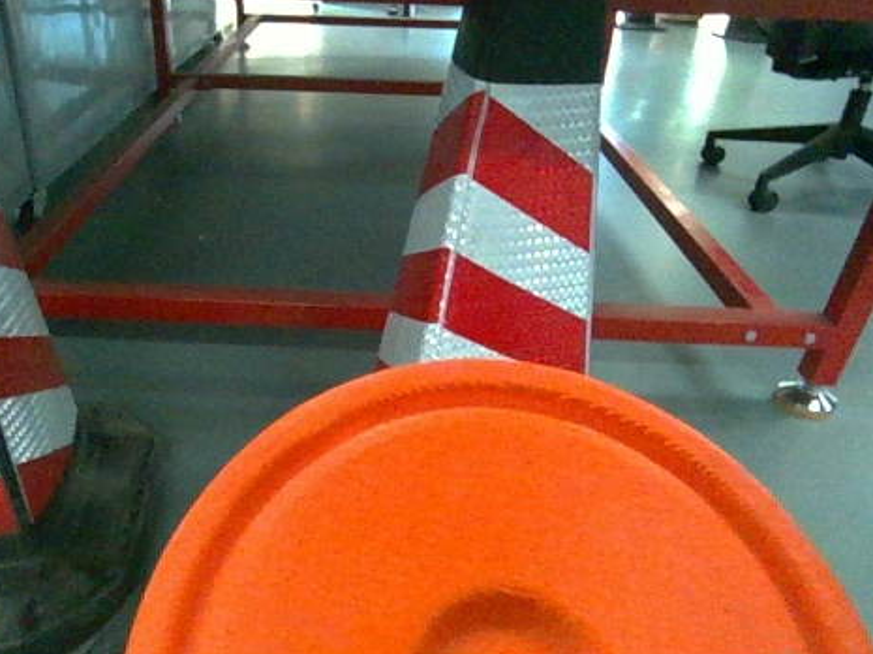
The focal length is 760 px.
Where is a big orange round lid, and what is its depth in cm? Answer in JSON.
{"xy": [532, 639], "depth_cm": 7.0}
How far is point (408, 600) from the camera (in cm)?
7.1
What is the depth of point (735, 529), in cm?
6.7
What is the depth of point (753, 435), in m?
1.05
